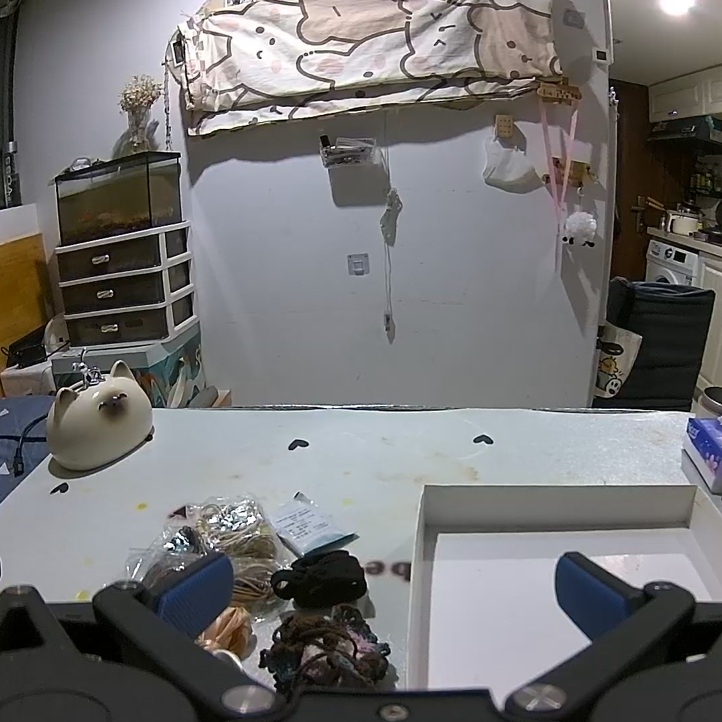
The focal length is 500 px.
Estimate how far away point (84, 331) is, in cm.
111.7
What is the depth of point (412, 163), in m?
1.120
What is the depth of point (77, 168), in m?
0.958
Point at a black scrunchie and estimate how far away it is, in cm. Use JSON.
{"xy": [326, 580], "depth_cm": 41.0}
